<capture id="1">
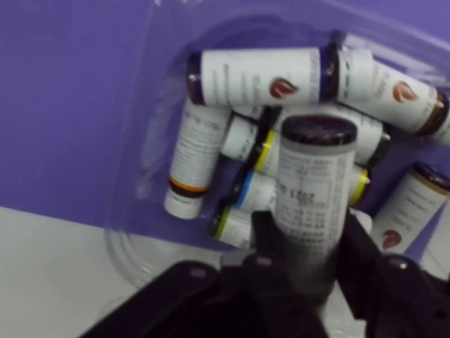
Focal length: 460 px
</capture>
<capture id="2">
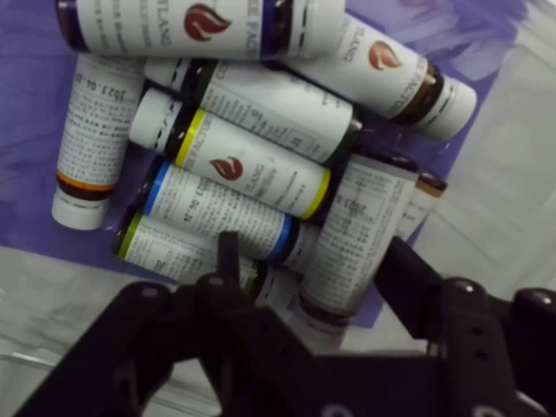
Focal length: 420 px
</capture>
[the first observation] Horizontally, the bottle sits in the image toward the right.
